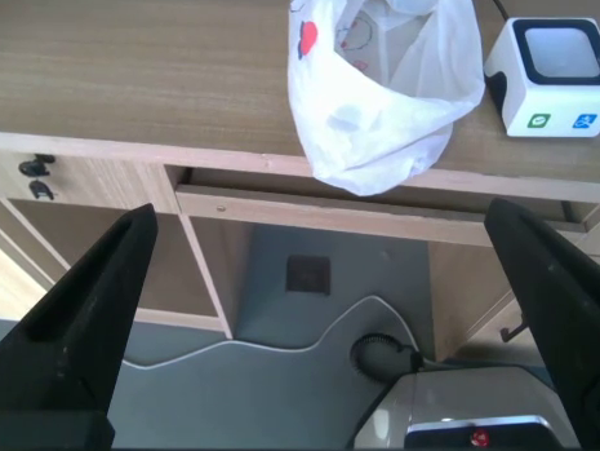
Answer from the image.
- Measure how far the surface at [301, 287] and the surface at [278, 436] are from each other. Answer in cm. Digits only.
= 36.2
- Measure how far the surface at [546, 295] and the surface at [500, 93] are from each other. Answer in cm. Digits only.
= 43.0
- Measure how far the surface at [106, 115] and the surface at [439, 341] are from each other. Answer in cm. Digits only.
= 85.8
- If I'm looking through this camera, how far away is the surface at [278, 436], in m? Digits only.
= 0.932
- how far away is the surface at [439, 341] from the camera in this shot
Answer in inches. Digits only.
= 39.5
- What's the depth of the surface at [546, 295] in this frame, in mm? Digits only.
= 103
